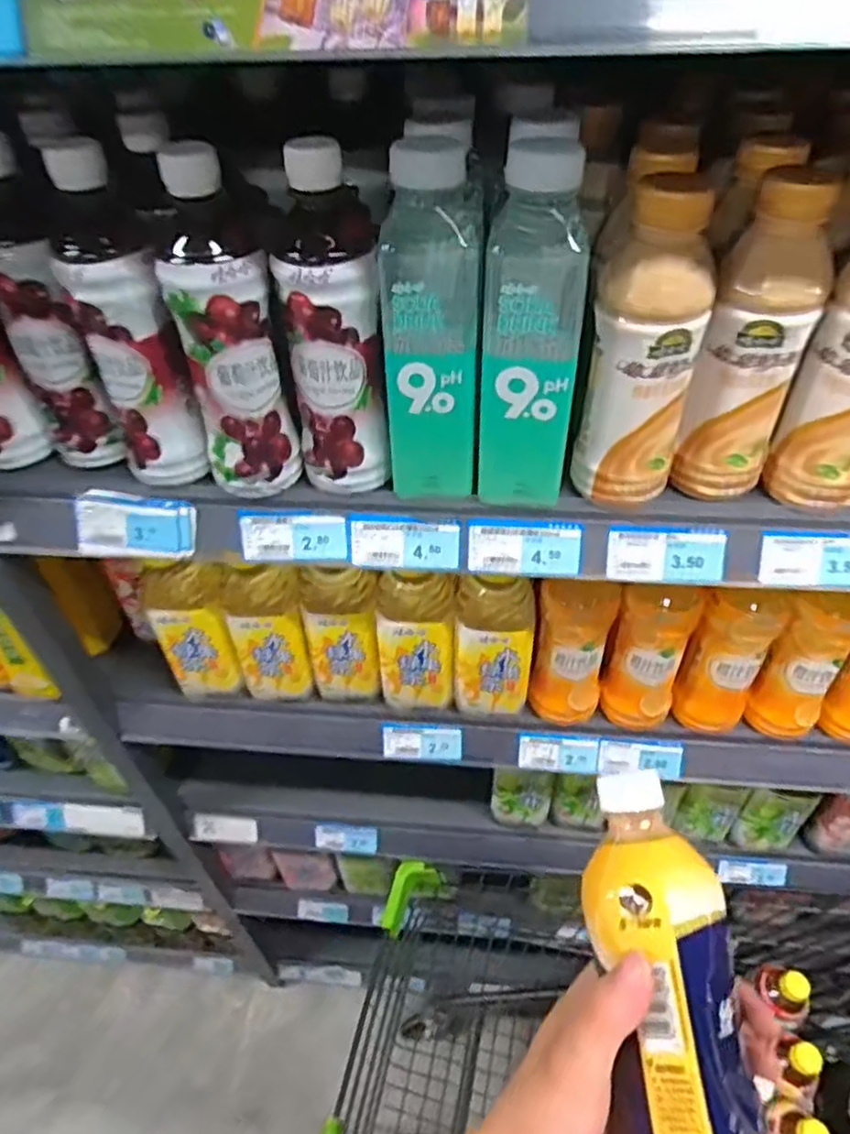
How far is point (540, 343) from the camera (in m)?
0.40
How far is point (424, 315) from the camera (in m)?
0.41
